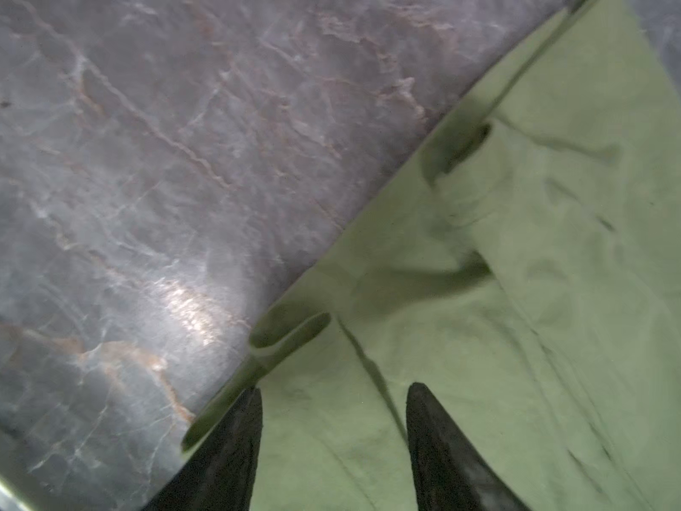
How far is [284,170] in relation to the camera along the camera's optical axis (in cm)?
13.0

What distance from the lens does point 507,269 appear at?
0.131 metres

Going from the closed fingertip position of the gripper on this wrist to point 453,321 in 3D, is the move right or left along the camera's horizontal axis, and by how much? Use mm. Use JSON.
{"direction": "right", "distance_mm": 60}

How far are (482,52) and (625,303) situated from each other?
0.149 m

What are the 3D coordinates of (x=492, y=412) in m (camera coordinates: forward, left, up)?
(0.160, -0.083, -0.080)

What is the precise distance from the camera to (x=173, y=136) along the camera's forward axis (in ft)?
0.391

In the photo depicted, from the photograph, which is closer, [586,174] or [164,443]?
[164,443]

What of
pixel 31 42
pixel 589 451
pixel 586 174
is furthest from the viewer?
pixel 589 451

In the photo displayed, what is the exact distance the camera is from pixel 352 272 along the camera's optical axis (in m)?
0.140

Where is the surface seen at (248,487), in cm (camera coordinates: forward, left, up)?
(8.4, 2.6, -6.2)

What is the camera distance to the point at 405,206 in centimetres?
14.0

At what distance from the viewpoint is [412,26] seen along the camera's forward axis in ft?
0.443

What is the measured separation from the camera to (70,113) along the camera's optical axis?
0.111 metres

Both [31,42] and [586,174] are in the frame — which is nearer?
[31,42]

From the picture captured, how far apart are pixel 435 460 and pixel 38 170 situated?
0.167 m

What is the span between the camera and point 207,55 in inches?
4.67

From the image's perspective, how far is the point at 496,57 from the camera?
0.144m

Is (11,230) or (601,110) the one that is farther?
(601,110)

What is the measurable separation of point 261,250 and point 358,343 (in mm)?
63

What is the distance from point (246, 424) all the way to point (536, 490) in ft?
0.610

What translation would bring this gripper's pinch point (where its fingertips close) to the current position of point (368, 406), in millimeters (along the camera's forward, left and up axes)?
(45, -16, -20)

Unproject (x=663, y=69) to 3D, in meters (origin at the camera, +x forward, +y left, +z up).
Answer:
(0.162, -0.184, 0.099)

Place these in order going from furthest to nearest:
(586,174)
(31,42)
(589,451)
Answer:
(589,451)
(586,174)
(31,42)

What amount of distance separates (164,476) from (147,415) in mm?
28

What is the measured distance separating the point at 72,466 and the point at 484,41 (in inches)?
10.41

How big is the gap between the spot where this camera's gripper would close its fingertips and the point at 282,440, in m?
0.056

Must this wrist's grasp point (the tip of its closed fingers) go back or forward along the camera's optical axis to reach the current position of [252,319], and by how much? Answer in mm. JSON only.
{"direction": "forward", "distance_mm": 38}
